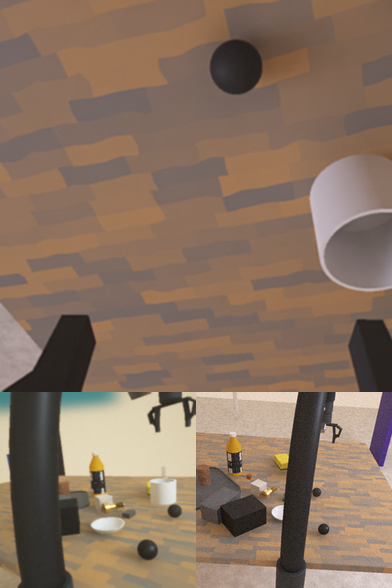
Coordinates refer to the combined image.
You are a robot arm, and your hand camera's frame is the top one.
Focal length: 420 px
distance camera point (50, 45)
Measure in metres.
Looks like 0.344 m.
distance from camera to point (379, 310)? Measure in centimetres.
Point (379, 310) sits about 48.8 cm away.
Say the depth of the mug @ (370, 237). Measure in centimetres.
Maybe 40.2 cm.
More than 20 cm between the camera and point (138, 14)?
yep
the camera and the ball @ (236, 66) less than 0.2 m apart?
nope
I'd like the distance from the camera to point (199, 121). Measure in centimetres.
Estimated at 36.7 cm.
